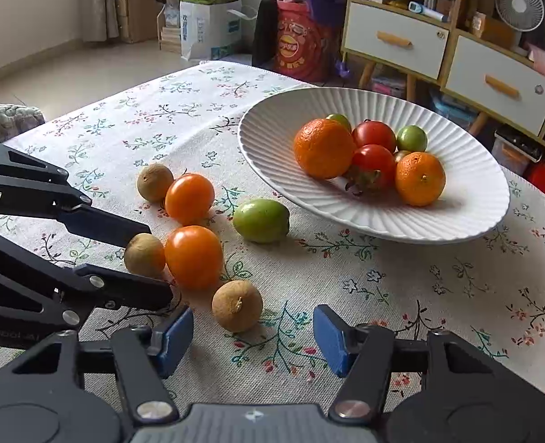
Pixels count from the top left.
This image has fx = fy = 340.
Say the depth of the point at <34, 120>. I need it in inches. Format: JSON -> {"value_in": 13.0}
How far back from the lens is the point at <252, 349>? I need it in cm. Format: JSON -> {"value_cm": 15.3}
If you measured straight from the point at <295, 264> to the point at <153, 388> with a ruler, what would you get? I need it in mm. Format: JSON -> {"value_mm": 141}
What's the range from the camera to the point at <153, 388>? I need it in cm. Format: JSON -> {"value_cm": 5.9}
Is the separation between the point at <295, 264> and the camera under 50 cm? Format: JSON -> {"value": true}
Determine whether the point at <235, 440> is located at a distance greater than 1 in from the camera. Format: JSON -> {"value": true}
